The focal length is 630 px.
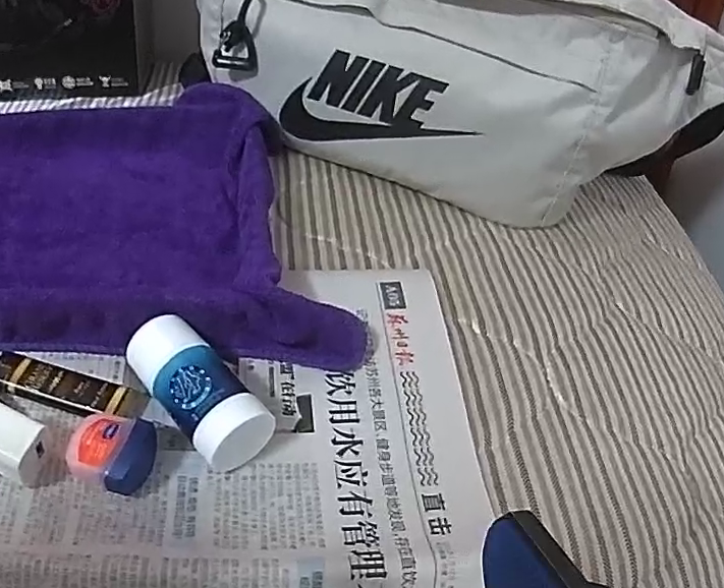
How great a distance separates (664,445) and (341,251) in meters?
0.23

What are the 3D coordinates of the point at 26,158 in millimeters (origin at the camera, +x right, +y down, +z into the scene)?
(-248, -108, 419)

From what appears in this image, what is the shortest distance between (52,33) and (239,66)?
0.19 metres

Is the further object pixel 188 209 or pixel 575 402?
pixel 188 209

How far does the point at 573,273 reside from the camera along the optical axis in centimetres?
42.5

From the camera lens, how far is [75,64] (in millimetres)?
490

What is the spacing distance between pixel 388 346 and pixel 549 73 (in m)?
0.21

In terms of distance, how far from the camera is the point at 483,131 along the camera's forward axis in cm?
40.7

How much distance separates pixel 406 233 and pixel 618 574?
0.26m

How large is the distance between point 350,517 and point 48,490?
0.451ft

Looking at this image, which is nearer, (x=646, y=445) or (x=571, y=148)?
(x=646, y=445)

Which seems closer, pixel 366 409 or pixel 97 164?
pixel 366 409

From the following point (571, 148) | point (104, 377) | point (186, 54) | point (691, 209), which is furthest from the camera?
point (691, 209)

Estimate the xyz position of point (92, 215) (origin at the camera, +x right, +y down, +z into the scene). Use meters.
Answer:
(-0.175, -0.054, 0.384)

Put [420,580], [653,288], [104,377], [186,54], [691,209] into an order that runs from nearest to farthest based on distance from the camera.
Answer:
[420,580]
[104,377]
[653,288]
[186,54]
[691,209]

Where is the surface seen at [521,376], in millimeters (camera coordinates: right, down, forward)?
(91, 45, 345)

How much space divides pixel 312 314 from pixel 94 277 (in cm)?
13.6

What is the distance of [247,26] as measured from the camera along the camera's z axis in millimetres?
422

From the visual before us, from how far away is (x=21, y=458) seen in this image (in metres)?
0.23

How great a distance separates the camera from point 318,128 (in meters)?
0.45

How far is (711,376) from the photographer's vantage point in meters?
0.38

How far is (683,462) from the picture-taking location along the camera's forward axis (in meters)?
0.32

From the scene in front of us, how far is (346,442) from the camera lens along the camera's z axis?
0.967 ft
